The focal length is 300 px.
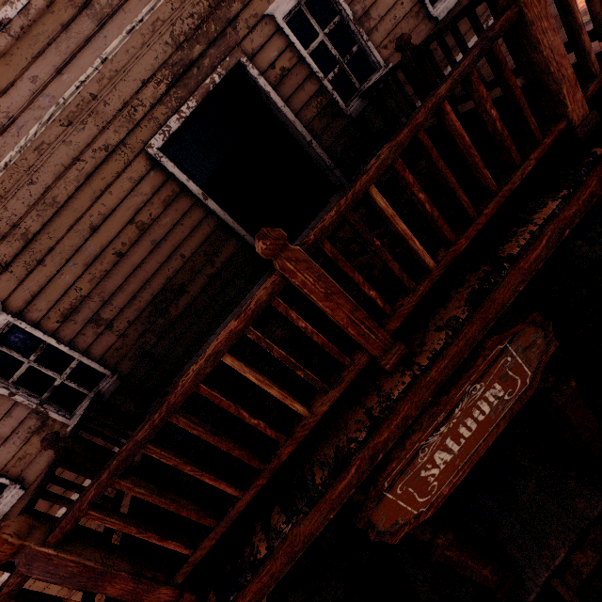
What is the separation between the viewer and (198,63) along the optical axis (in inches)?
150

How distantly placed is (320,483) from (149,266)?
362 cm

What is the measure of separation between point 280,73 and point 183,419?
4.53 metres

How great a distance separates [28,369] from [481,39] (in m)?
12.6

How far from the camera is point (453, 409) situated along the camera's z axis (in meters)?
1.92

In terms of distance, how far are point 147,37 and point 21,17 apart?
122cm

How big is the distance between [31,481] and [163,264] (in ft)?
11.9

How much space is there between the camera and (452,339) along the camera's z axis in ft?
5.70

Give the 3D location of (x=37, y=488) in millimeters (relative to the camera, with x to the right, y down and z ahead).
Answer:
(-2320, 1650, 2646)

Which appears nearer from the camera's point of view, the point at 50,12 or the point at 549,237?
the point at 549,237

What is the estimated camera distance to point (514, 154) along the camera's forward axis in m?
1.81

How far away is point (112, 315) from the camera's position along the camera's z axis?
13.6ft

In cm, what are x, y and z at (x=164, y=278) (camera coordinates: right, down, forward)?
(-193, -31, 424)

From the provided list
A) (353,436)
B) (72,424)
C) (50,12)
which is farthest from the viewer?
(72,424)

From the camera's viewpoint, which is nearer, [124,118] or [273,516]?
[273,516]

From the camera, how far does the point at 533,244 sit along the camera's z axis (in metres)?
1.81

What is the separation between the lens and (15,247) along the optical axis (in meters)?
3.65

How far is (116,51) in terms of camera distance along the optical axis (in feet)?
11.6

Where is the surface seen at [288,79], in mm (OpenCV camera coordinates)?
(-176, -3067, 4168)

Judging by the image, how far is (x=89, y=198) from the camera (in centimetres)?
377

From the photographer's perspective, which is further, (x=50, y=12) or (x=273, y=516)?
(x=50, y=12)

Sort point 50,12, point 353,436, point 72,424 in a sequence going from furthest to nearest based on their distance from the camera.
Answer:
1. point 72,424
2. point 50,12
3. point 353,436

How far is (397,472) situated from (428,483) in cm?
30
